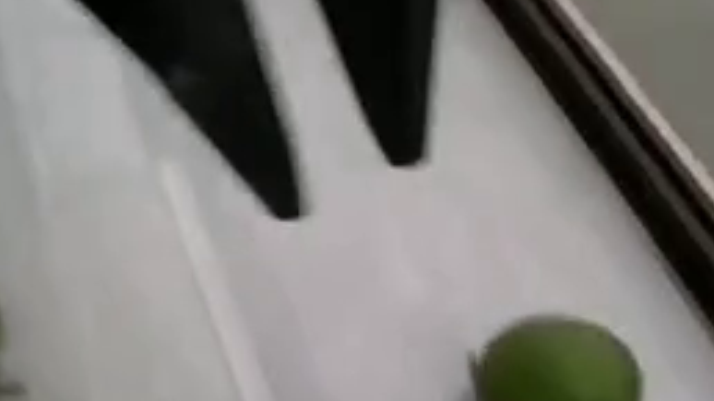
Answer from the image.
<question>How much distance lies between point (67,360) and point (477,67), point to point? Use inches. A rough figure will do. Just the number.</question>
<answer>10</answer>
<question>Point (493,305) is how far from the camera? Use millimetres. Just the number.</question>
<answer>378</answer>
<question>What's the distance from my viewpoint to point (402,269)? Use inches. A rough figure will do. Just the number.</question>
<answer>15</answer>
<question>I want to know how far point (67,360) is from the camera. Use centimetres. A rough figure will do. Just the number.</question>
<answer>33</answer>
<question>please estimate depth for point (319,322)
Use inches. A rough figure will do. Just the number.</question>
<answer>14</answer>
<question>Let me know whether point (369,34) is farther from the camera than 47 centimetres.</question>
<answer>Nope.</answer>
